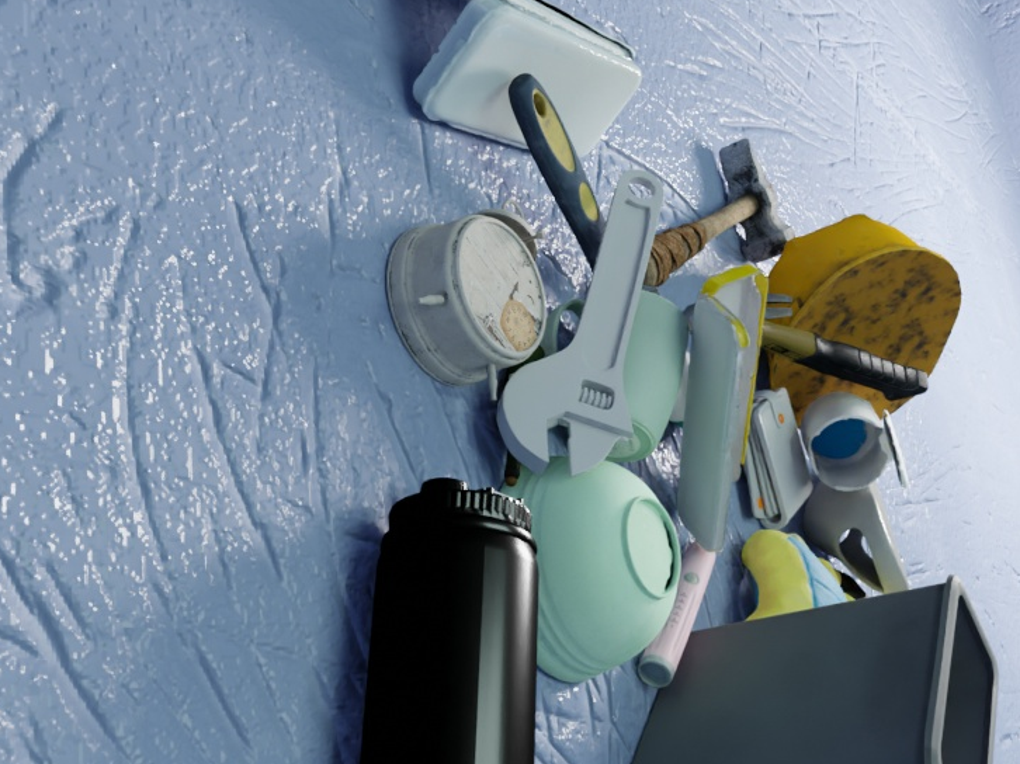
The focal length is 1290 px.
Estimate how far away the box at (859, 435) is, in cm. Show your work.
Endpoints: (804, 442), (897, 443)
True size ≈ 8.6 cm
Apparent size = √((897 - 804)² + (443 - 442)²) = 93 px
Depth = focal length · true size / apparent size = 1290 · 8.6 / 93 = 119.3 cm
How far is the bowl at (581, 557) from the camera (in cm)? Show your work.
Endpoints: (563, 458), (563, 682)
True size ≈ 14.5 cm
Apparent size = 682 - 458 = 224 px
Depth = focal length · true size / apparent size = 1290 · 14.5 / 224 = 83.5 cm
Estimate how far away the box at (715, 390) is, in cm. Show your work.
Endpoints: (741, 265), (706, 551)
True size ≈ 21.8 cm
Apparent size = √((741 - 706)² + (551 - 265)²) = 288 px
Depth = focal length · true size / apparent size = 1290 · 21.8 / 288 = 97.6 cm
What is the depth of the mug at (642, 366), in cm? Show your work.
Endpoints: (643, 290), (643, 459)
True size ≈ 11.9 cm
Apparent size = 459 - 290 = 169 px
Depth = focal length · true size / apparent size = 1290 · 11.9 / 169 = 90.8 cm
